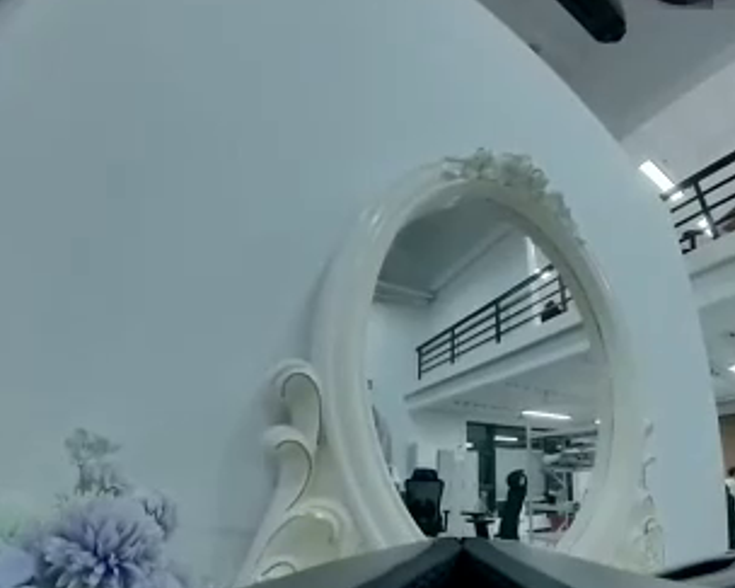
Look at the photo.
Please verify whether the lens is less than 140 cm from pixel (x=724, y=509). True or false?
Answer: true
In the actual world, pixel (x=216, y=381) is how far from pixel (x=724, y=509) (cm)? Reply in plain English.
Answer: Roughly 124.2 cm in a straight line.
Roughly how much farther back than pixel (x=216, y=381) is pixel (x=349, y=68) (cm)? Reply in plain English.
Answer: Pixel (x=349, y=68) sits 25.8 cm further back.
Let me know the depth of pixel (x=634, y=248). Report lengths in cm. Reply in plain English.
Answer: Its depth is about 77.8 cm.
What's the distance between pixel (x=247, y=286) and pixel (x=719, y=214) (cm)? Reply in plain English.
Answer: My estimate is 387.4 cm.
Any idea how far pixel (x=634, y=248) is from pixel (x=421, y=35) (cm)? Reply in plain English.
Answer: 72.8 cm or so.
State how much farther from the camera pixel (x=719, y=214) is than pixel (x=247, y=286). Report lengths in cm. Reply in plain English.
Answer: Approximately 196.7 cm.
